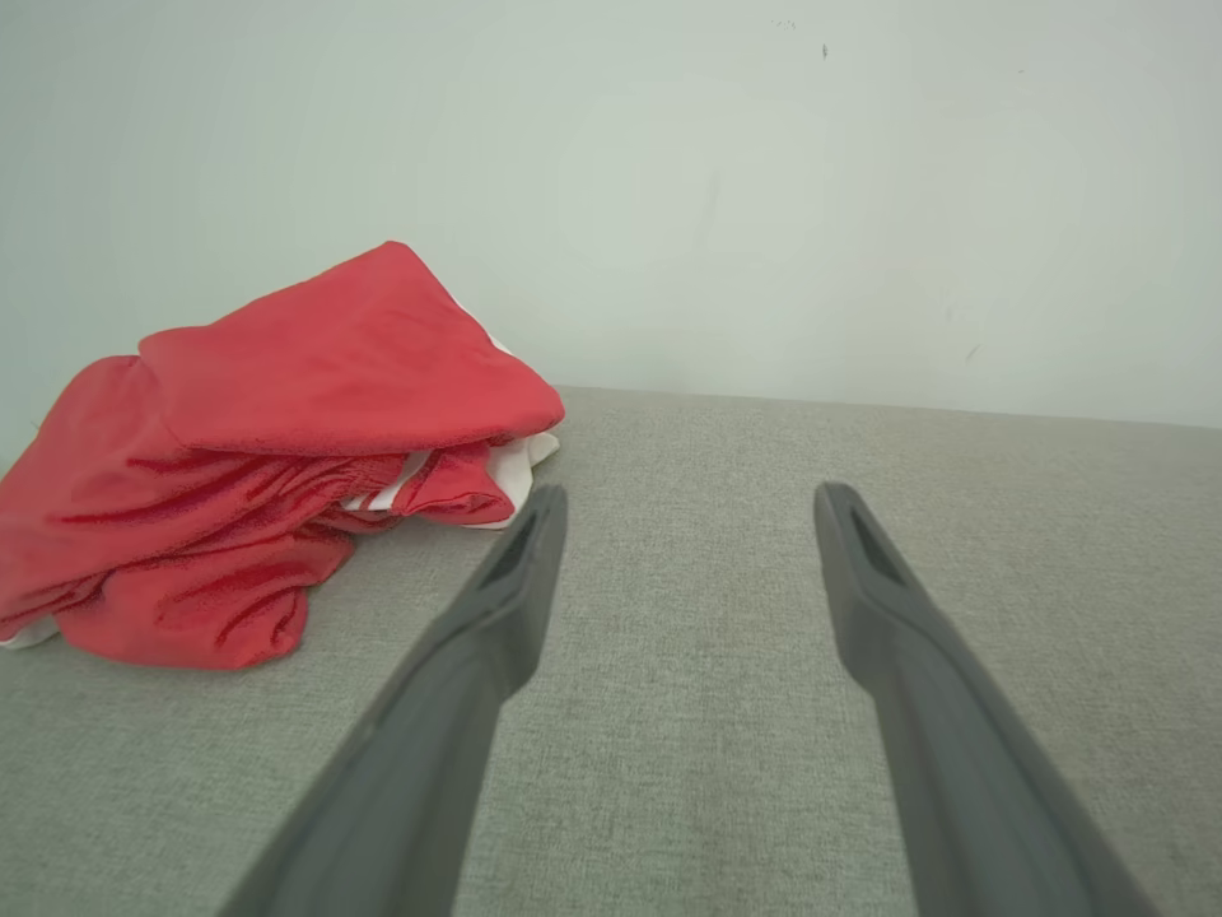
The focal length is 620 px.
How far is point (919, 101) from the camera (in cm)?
51.5
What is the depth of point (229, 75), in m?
0.523
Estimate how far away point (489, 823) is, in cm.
19.3
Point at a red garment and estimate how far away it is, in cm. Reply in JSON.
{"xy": [164, 520], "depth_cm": 21.8}
